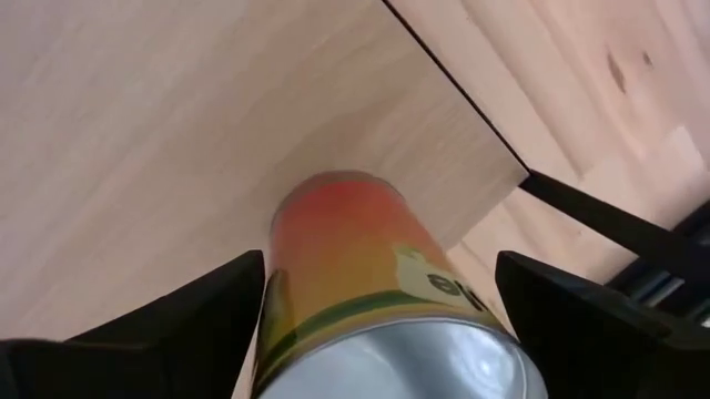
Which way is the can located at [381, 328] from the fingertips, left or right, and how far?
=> left by 5 mm
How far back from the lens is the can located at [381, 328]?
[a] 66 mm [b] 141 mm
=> [a] 66 mm
